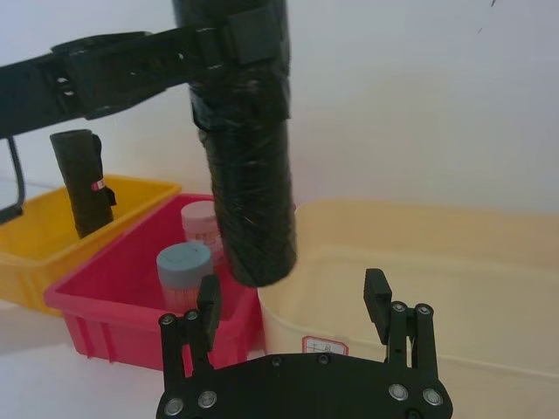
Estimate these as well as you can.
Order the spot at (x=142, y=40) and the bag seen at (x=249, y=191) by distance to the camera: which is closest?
spot at (x=142, y=40)
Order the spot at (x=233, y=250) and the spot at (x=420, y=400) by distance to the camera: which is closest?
spot at (x=420, y=400)
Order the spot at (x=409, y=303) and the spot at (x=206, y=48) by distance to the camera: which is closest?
spot at (x=206, y=48)
